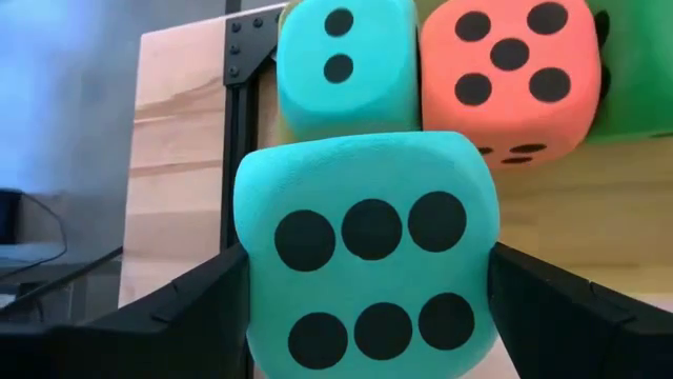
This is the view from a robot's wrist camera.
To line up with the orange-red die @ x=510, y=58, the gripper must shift right.
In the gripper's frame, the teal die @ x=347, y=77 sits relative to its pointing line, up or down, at 0.051 m up.
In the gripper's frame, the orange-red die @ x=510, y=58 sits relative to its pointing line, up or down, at 0.060 m up.
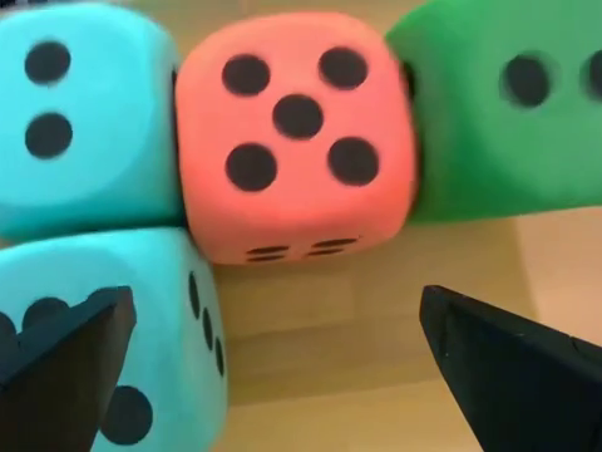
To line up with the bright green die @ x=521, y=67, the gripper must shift right.
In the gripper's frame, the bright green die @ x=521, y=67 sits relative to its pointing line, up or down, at 0.060 m up.
